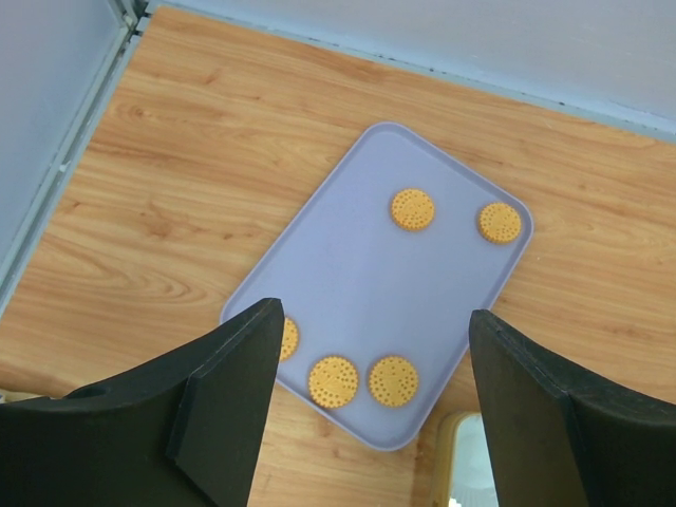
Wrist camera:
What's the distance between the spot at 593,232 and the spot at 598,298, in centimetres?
7.8
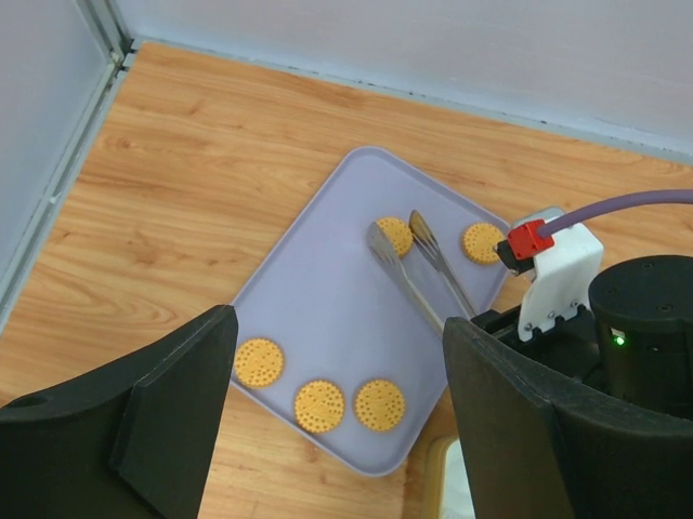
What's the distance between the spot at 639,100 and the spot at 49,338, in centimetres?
69.8
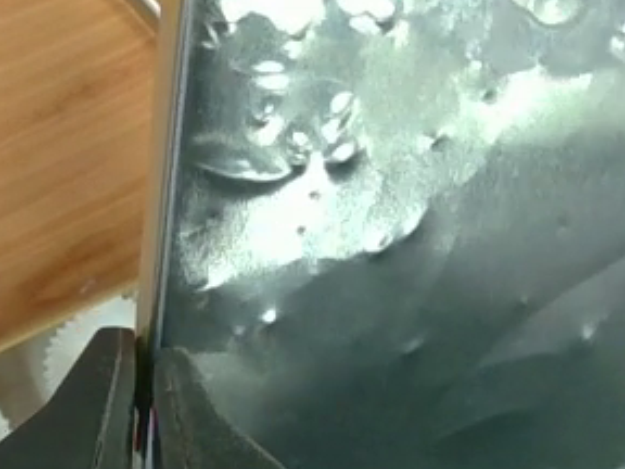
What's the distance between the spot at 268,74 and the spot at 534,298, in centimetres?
6.9
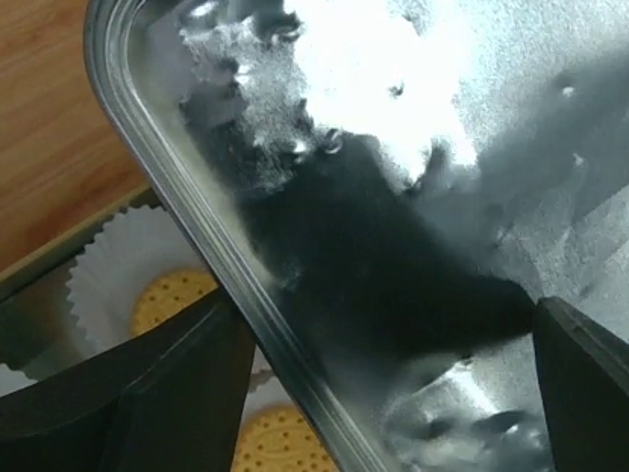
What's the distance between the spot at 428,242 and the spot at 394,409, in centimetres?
3.6
